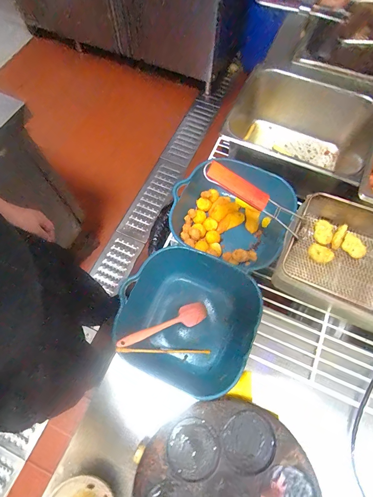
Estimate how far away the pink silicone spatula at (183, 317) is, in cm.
54.7
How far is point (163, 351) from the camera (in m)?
0.525
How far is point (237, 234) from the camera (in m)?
0.589
